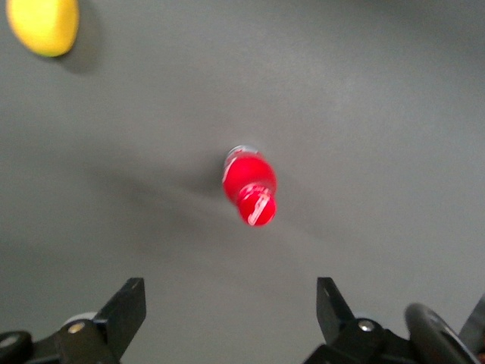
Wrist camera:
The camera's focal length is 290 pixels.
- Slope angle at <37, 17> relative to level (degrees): 16°
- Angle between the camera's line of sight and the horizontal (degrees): 76°
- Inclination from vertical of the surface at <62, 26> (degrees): 17°
